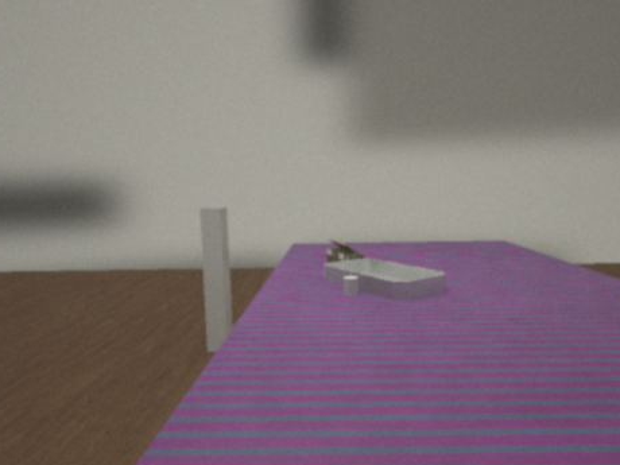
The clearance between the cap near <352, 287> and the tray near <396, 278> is 14 mm.
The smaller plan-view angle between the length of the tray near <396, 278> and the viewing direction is 33 degrees.
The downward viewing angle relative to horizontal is 6 degrees.
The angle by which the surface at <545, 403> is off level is 0 degrees.
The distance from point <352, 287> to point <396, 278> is 166 mm.
